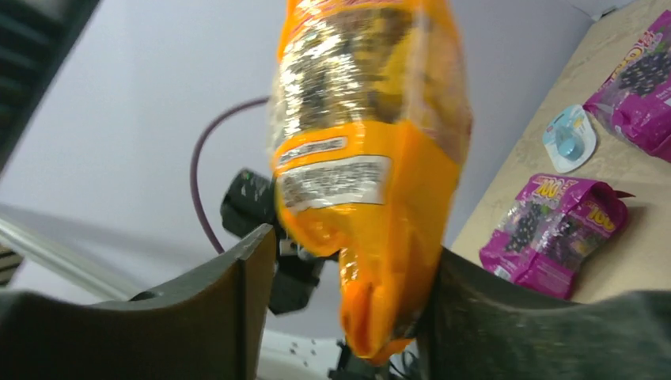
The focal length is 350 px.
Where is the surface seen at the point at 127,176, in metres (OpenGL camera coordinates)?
(-0.452, 0.041, -0.719)

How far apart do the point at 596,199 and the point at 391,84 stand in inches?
14.91

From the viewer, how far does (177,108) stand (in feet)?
2.33

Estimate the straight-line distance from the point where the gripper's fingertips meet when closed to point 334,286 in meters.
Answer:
0.64

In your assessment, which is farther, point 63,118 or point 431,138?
point 63,118

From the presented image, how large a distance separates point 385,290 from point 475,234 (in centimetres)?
62.6

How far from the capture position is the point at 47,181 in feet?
2.36

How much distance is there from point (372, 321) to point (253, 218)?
25.8cm

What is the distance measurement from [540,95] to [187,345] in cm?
83.3

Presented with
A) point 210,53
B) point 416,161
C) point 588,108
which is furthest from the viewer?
point 210,53

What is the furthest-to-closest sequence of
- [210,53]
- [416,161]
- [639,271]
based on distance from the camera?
[210,53] > [639,271] > [416,161]

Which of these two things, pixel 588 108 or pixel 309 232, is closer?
pixel 309 232

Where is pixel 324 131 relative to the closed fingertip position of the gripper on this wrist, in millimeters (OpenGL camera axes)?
(-3, 33, 52)

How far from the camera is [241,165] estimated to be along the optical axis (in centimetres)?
72.1

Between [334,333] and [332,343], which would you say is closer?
[332,343]

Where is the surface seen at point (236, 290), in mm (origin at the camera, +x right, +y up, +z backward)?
(-29, -26, -94)

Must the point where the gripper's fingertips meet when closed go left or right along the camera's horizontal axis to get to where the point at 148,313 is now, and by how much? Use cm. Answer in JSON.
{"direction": "left", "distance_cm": 2.8}

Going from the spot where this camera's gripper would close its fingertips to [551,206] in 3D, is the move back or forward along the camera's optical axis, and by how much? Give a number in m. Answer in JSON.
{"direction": "forward", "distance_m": 0.246}

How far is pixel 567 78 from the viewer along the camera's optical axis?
64.8 centimetres

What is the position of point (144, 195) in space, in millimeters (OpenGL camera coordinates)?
(-419, 0, -723)

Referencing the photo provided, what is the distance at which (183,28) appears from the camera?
699mm

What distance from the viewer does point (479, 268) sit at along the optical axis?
0.09 metres

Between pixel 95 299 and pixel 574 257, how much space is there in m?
0.84

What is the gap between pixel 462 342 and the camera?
75 mm

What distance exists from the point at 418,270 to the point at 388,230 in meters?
0.01

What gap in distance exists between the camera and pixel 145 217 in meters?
0.73

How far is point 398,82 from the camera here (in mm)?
91
